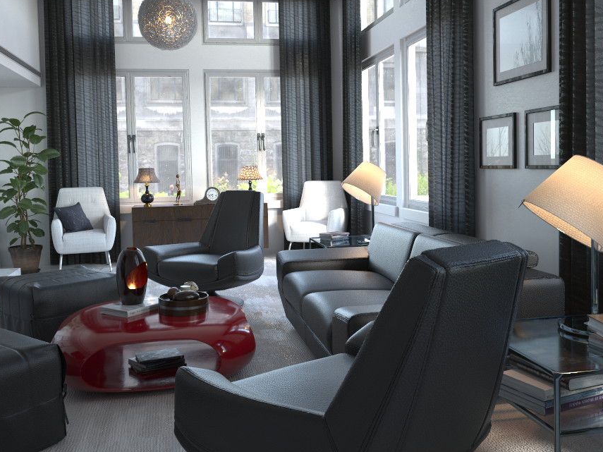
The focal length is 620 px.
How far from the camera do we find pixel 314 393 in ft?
5.88

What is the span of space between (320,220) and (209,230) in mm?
2158

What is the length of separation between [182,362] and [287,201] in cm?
397

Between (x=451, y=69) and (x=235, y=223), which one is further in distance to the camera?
(x=235, y=223)

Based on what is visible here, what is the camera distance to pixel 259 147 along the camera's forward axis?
697 centimetres

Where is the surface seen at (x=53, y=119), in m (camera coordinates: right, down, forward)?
(-2.61, -1.12, 6.51)

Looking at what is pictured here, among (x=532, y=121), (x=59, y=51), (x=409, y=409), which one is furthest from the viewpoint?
(x=59, y=51)

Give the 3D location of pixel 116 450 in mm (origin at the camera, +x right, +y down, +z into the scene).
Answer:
(-664, 801, 2282)

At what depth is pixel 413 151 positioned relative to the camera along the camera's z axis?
537 centimetres

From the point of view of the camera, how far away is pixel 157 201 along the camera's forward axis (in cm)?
688

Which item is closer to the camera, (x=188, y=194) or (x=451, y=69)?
(x=451, y=69)

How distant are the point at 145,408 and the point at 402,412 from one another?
157cm

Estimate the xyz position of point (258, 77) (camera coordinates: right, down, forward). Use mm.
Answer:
(-485, -1668, 6958)

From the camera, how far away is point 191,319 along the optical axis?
2940 millimetres

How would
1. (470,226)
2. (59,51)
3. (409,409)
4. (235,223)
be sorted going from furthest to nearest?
1. (59,51)
2. (235,223)
3. (470,226)
4. (409,409)

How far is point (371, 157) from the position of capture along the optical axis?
656 cm

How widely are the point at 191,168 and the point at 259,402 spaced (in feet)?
18.3

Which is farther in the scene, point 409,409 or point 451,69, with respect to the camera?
point 451,69

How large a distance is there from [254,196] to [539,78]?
2260 millimetres

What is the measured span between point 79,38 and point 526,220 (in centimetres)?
503

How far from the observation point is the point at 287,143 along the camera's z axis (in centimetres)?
698

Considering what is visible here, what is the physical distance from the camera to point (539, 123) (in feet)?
11.0

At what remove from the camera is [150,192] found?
688 centimetres
